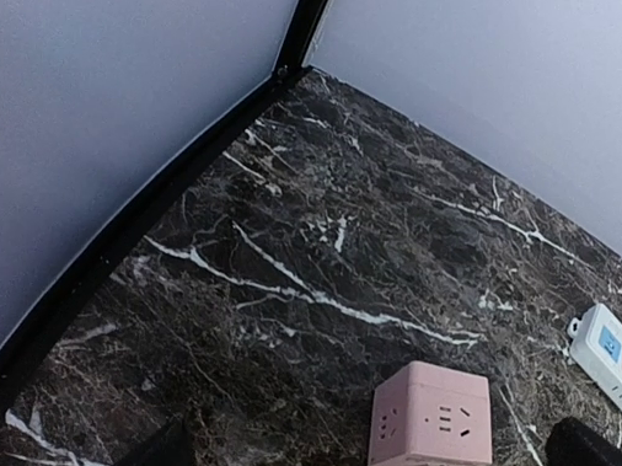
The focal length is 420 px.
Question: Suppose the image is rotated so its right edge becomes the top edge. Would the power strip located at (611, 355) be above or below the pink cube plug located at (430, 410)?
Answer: above

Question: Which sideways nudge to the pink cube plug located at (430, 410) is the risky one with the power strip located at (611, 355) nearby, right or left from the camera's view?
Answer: right

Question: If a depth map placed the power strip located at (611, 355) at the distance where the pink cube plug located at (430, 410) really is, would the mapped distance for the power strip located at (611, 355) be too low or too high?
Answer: too low

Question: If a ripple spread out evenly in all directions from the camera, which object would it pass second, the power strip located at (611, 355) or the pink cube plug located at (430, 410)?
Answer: the power strip

